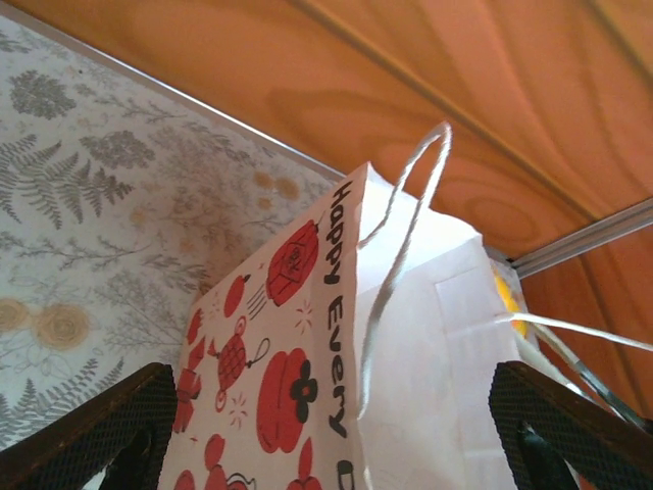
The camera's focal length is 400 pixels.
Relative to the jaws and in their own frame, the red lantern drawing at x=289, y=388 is 2 centimetres left, 9 centimetres down and 8 centimetres forward.
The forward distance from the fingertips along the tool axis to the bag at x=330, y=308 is 9 centimetres.
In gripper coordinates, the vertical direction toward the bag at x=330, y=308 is down.
